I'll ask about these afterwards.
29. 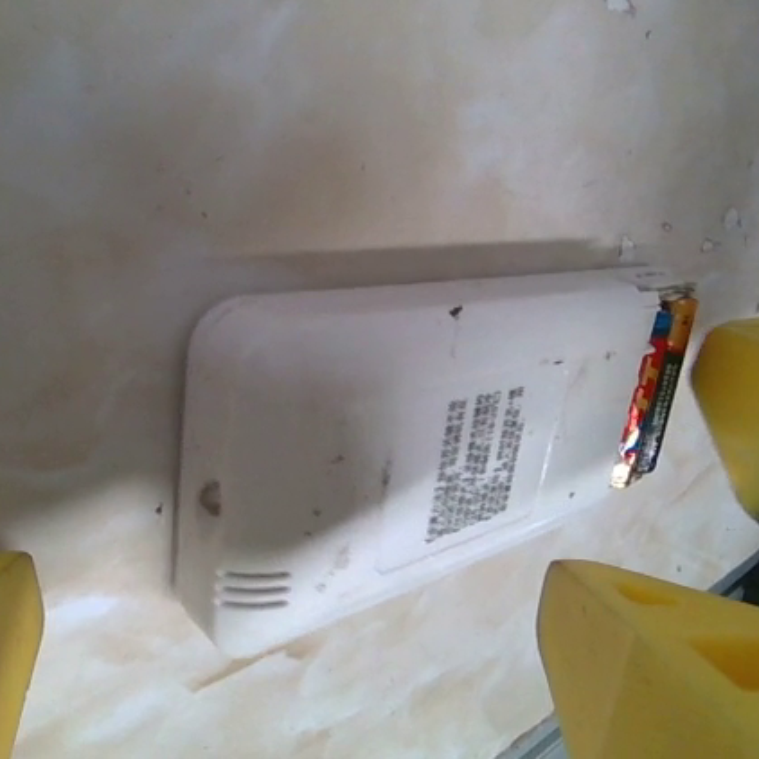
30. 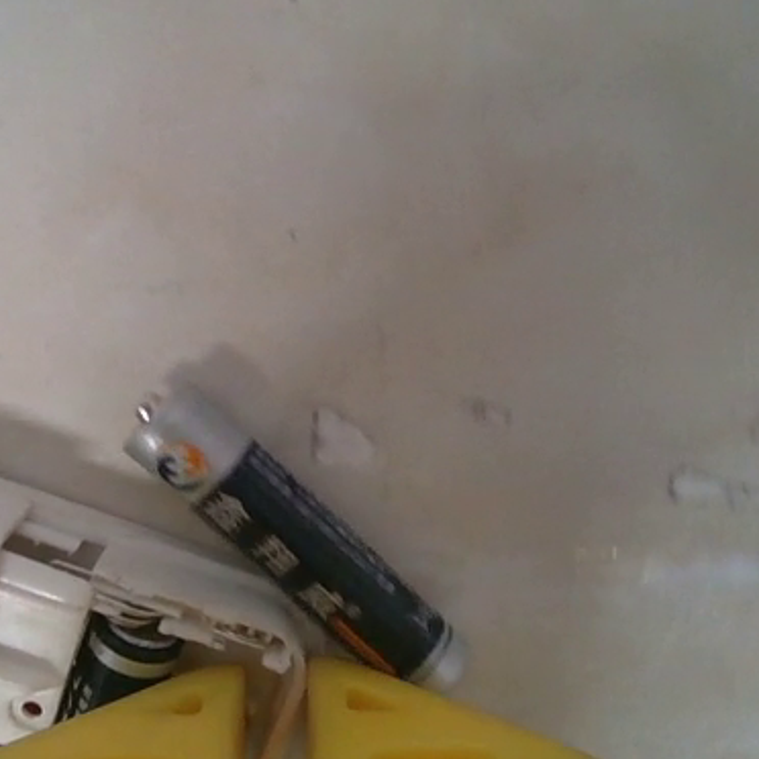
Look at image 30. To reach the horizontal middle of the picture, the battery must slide right.
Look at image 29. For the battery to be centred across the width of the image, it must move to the left.
